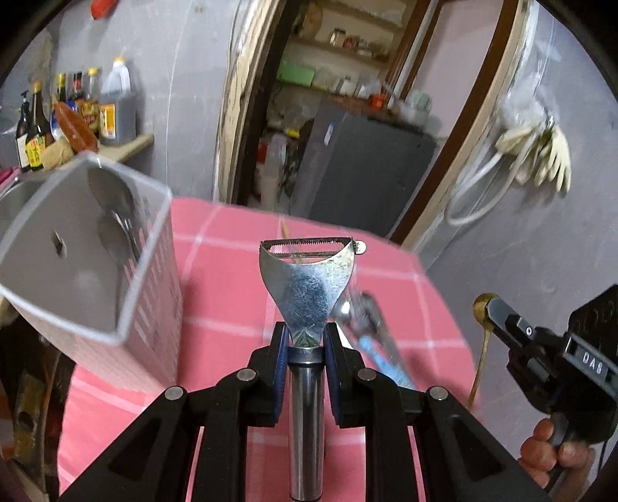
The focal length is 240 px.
Operator: Which of the peeler at (309, 278) and the spot at (387, 216) is the camera farther from?
[A] the peeler at (309, 278)
[B] the spot at (387, 216)
Robot: B
Operator: what is distance of the brass spoon at (480, 309) to the camera
[A] 82 millimetres
[B] 133 millimetres
[C] 50 millimetres
Robot: B
Operator: What's the depth of the spot at (240, 107) in this frame?
[A] 825 millimetres
[B] 178 millimetres
[C] 495 millimetres
[D] 297 millimetres
Robot: C
Operator: Is it the spot at (191, 118) or the spot at (227, 192) that's farther from the camera?
[A] the spot at (191, 118)
[B] the spot at (227, 192)
Robot: B
Operator: Distance of the spot at (386, 322) from the lens?
[A] 277 millimetres
[B] 155 millimetres
Robot: A
Operator: Looking at this photo, what's the depth of the spot at (278, 435)?
[A] 75 millimetres
[B] 114 millimetres
[C] 173 millimetres
Robot: C
